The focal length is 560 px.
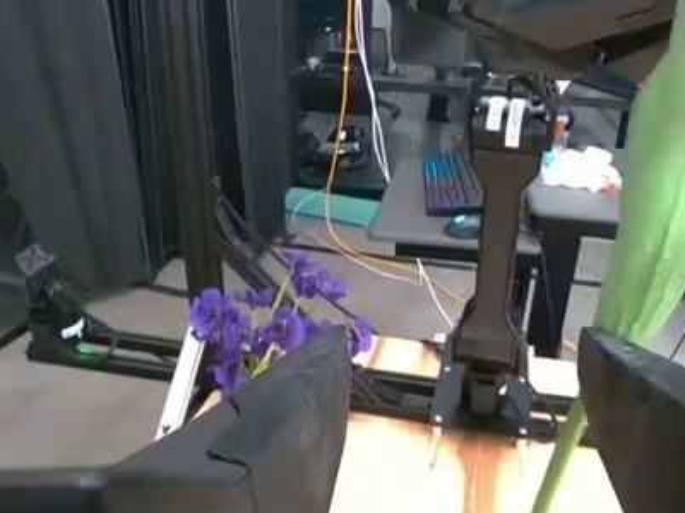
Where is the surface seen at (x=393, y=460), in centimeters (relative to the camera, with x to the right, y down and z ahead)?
(6.1, 24.1, 65.5)

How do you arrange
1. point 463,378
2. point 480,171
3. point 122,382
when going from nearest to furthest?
point 480,171
point 463,378
point 122,382

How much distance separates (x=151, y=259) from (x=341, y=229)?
114.2cm

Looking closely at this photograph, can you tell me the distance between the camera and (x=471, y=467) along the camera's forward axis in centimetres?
63.8

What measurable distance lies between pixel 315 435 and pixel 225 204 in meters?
0.645

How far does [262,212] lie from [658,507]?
3.182m

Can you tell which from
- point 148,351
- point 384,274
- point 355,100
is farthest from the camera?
point 355,100

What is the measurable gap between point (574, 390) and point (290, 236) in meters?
2.823

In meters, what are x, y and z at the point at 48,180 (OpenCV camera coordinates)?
(-1.177, -0.310, 2.430)

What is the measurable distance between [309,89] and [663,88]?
359.5cm

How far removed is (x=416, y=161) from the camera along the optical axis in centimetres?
163.2

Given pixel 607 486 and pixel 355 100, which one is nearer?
pixel 607 486

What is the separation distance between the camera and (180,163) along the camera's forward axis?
2.153ft

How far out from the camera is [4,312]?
2.486 m

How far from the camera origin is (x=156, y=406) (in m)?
2.043

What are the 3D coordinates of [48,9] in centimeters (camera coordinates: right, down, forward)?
(-108.1, -92.2, 222.0)

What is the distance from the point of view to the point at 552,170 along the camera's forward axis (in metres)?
1.222

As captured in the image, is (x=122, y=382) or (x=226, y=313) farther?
(x=122, y=382)

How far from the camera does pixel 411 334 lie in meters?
2.494

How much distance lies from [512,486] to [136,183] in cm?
247.4

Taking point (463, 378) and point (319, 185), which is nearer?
point (463, 378)

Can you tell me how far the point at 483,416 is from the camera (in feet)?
2.242

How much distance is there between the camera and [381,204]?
130.8 cm
